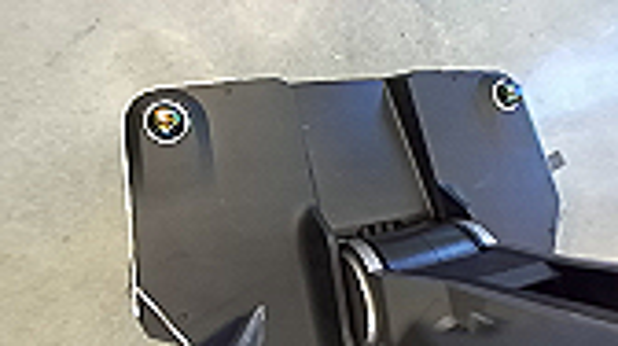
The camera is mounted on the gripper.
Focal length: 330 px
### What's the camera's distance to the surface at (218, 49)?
The distance from the camera to the surface at (218, 49) is 77.5 cm.

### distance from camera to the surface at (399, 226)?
Seen from the camera, the surface at (399, 226) lies at a depth of 49.2 cm.

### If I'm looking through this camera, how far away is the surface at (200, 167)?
From the lens, the surface at (200, 167) is about 42.3 cm away.

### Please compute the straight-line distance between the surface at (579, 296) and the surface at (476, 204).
Measured point to point, the surface at (579, 296) and the surface at (476, 204) are 25.5 cm apart.

